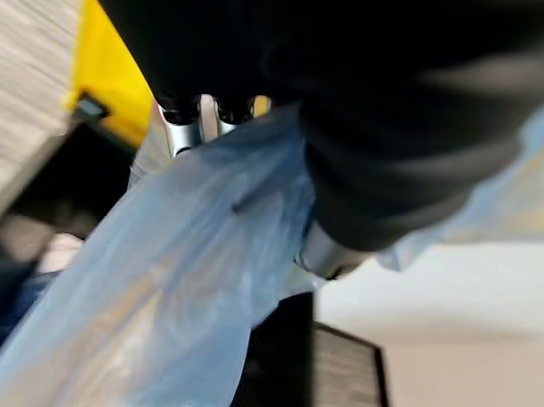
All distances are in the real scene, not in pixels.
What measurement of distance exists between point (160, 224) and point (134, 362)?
5.6 cm

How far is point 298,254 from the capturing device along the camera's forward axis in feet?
0.367

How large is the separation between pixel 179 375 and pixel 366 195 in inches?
4.44

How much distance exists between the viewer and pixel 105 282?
4.24 inches

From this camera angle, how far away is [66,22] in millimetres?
624

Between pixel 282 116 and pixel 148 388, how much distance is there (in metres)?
0.125

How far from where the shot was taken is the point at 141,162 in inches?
6.17

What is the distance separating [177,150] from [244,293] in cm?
7.3

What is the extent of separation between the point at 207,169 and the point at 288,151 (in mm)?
33

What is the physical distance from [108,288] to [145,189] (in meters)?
0.041

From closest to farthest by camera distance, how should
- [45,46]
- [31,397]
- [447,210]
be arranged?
1. [447,210]
2. [31,397]
3. [45,46]

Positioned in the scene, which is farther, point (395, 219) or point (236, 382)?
point (236, 382)

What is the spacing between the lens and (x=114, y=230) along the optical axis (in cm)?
11.2

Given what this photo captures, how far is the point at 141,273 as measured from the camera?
0.108 m

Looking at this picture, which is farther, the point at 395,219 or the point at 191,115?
the point at 191,115

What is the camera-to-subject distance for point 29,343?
10.2 cm

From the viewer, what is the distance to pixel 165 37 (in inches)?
2.66

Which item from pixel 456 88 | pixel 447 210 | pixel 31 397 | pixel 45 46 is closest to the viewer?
pixel 456 88

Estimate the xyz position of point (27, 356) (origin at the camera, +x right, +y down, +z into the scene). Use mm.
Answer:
(-91, 57, 101)

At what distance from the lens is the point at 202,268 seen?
4.30 inches

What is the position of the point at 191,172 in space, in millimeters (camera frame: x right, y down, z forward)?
(-33, -12, 113)

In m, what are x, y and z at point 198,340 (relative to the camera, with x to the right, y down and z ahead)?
(-0.031, 0.058, 0.115)

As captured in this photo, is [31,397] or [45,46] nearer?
[31,397]
